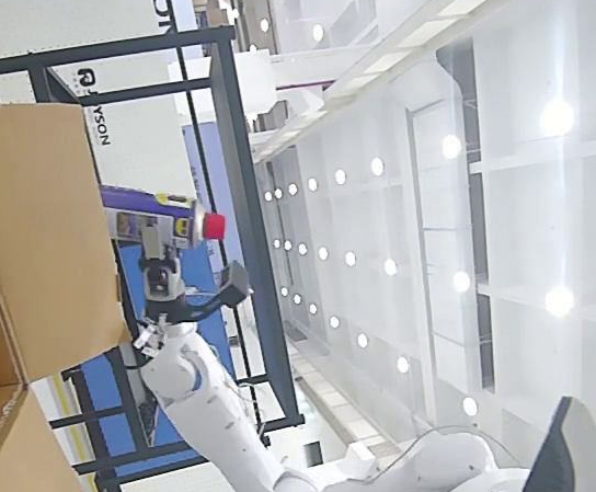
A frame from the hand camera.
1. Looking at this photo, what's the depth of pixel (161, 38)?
1045 millimetres
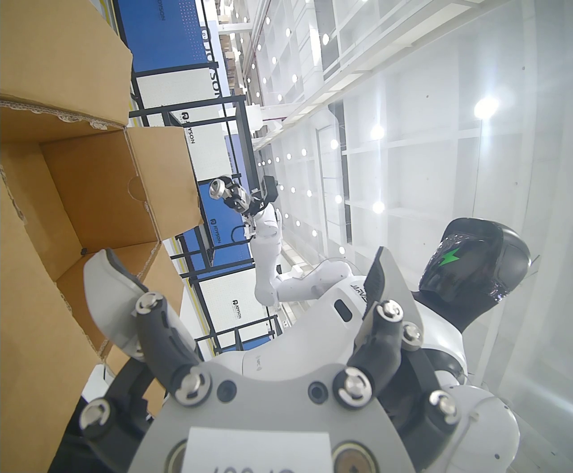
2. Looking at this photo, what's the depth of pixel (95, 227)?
414 millimetres
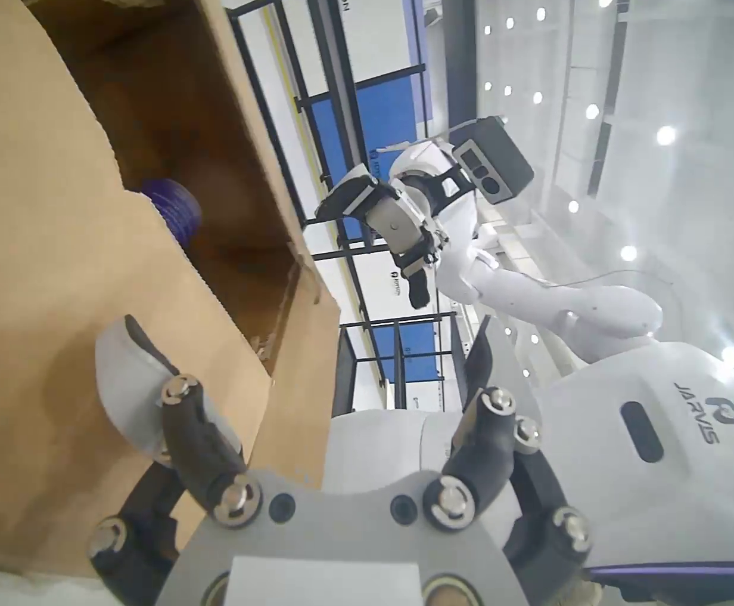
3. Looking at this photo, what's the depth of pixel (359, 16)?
2146 millimetres
